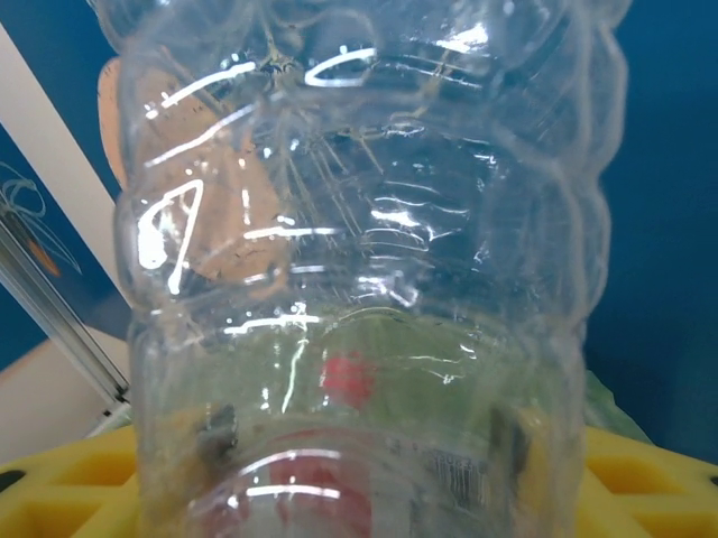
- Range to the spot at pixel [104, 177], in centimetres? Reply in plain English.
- Along the camera's viewing axis, the spot at pixel [104, 177] is 35.4 centimetres out.
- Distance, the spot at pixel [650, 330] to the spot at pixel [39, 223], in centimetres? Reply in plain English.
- The segment joining the spot at pixel [650, 330] and the spot at pixel [39, 223] has a length of 60.5 centimetres.
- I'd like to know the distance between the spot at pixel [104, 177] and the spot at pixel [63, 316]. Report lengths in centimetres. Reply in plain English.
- In the real scene, the spot at pixel [104, 177] and the spot at pixel [63, 316] are separated by 45.1 centimetres, point to point.
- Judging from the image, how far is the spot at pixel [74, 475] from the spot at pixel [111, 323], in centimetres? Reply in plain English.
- A straight line from the spot at pixel [74, 475] to the spot at pixel [111, 323] would be 61.3 centimetres long.
